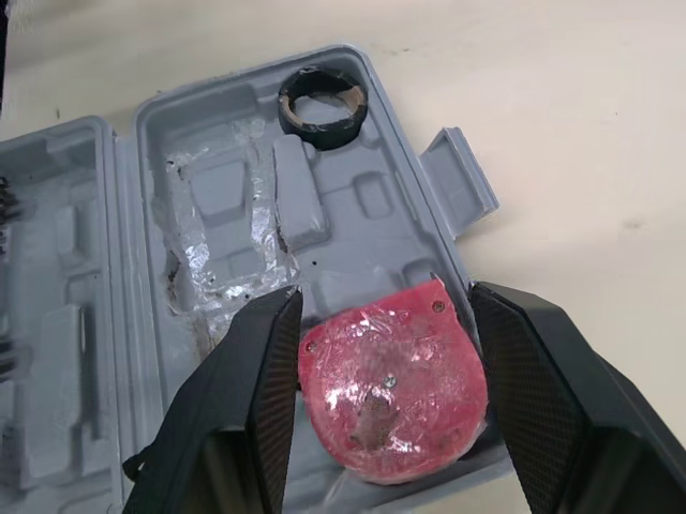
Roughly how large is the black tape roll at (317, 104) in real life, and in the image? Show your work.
Real size ≈ 4.3 cm
Edge pixels: (280, 89), (361, 122)
Size in pixels = sqrt((361 - 280)^2 + (122 - 89)^2) = 87 px
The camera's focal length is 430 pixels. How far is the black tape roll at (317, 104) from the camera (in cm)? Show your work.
Depth = focal length * real size / size in pixels = 430 * 4.3 / 87 = 21.3 cm
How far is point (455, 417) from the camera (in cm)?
13.5
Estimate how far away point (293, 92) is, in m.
0.207
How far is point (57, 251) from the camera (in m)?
0.191
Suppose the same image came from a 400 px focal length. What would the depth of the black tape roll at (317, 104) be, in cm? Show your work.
Depth = focal length * real size / size in pixels = 400 * 4.3 / 87 = 19.8 cm
